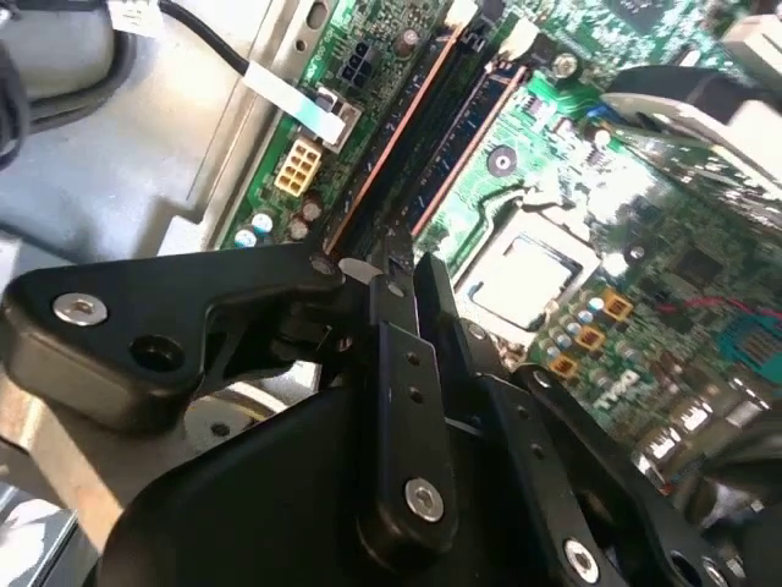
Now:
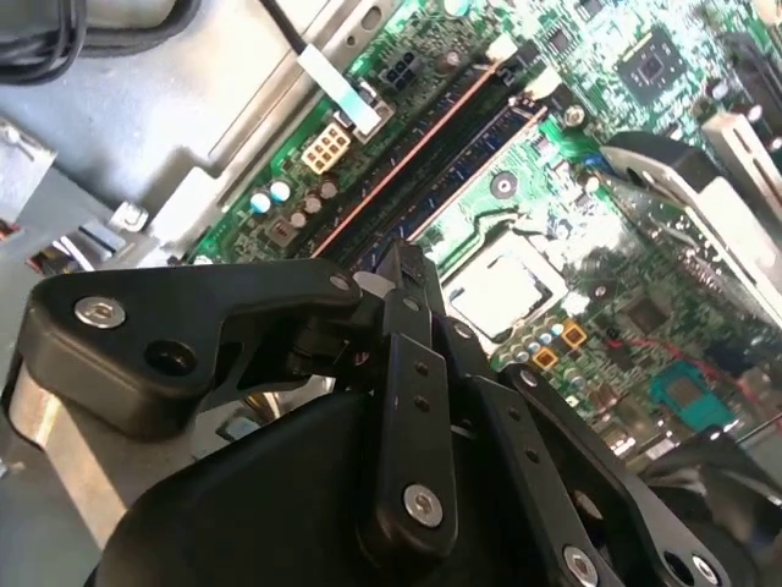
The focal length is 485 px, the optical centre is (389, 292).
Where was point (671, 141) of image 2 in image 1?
[683, 70]
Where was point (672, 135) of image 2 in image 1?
[685, 59]
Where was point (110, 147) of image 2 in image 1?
[91, 214]
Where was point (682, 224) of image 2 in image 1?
[716, 165]
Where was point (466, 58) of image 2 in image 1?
[426, 32]
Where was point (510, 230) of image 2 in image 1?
[519, 208]
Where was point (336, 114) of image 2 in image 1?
[300, 129]
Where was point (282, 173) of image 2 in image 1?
[262, 202]
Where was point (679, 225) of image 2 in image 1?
[713, 166]
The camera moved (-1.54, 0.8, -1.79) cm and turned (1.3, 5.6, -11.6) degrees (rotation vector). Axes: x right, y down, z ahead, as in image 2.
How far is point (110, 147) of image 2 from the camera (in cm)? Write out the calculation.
Same point in image 1: (91, 214)
Lens distortion: small
Corrected for the turn = (91, 214) rotated by (-1.3, -5.6, 11.6) degrees = (46, 154)
Parallax in x = 46 - 110 = -64 px
Pixels from centre = 46 - 389 = -343 px
Depth = (focal length * move right - pixels from centre * move ahead) / parallax = (485 * (-1.54) - (-343) * (-1.79)) / (-64) = (-746.9 - 613.97) / (-64) = -1360.87 / (-64) = 21.3 cm
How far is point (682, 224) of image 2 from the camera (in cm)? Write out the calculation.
Same point in image 1: (716, 165)
Lens distortion: small
Corrected for the turn = (716, 165) rotated by (-1.3, -5.6, 11.6) degrees = (666, 243)
Parallax in y = 243 - 224 = 19 px
Pixels from centre = 243 - 292 = -49 px
Depth = (focal length * move down - pixels from centre * move ahead) / parallax = (485 * 0.8 - (-49) * (-1.79)) / 19 = (388 - 87.71) / 19 = 300.29 / 19 = 15.8 cm
